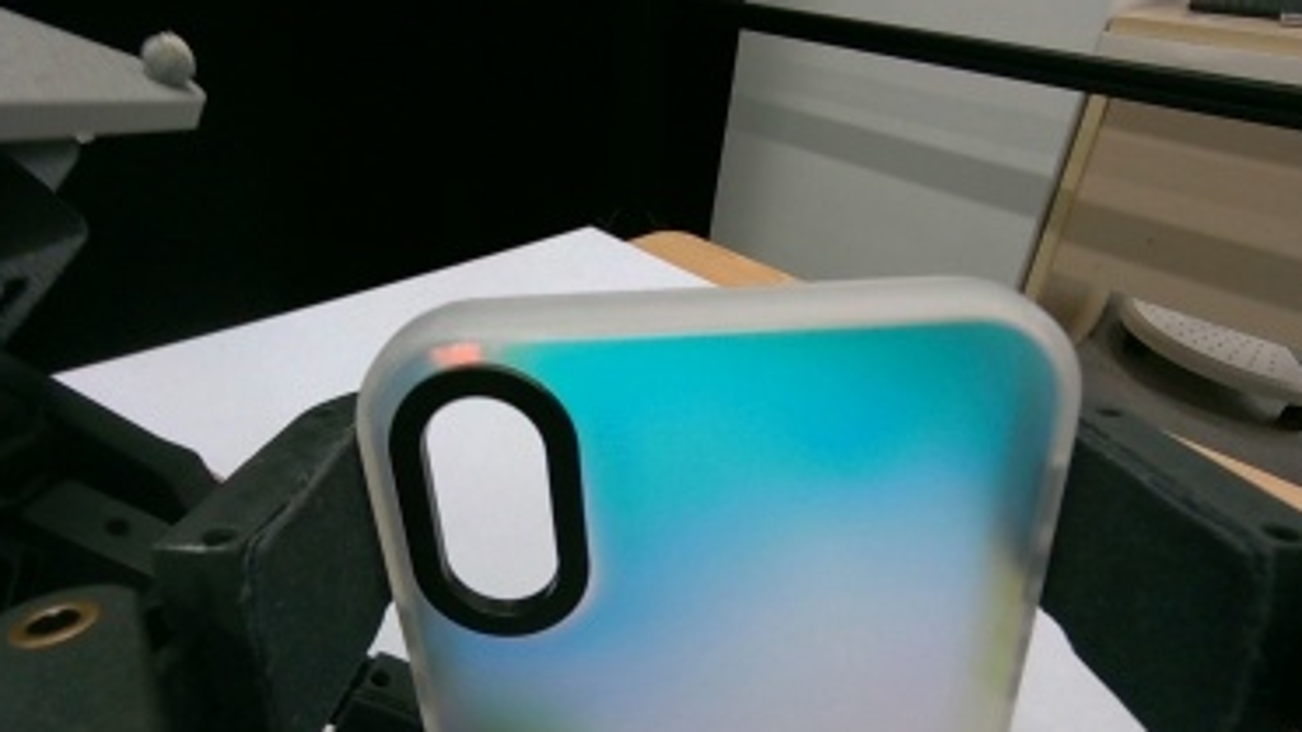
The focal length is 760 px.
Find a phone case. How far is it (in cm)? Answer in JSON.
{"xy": [806, 436], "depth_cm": 6.7}
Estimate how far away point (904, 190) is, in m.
1.50
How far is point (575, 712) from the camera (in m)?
0.08
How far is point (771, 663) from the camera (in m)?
0.08
